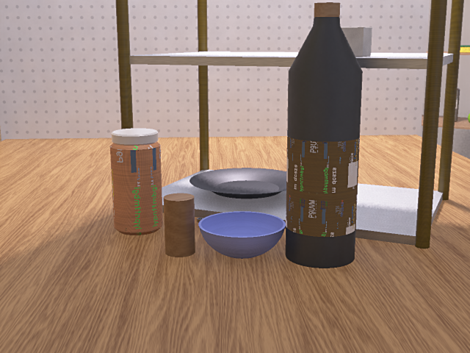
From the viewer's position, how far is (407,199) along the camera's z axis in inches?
39.02

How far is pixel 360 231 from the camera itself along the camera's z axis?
0.839 m

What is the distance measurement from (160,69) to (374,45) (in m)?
0.596

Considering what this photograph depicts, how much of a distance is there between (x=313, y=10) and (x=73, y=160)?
76.1cm

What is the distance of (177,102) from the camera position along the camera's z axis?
5.522 ft

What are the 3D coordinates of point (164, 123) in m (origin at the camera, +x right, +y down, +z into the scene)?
(-0.199, -0.147, 1.695)

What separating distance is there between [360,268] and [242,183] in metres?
0.396

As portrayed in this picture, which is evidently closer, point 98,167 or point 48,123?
point 98,167

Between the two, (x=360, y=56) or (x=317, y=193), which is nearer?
(x=317, y=193)

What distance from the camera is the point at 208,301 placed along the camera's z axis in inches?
25.28

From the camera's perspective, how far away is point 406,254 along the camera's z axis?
0.777 meters

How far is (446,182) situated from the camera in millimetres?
1029

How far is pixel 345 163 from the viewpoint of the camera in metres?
0.709

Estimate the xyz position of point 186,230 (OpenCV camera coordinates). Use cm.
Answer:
(-6.2, 6.8, 76.5)

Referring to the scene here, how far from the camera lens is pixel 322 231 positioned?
2.368 feet

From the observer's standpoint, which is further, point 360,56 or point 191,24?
point 191,24

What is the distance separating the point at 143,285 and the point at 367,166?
752 mm
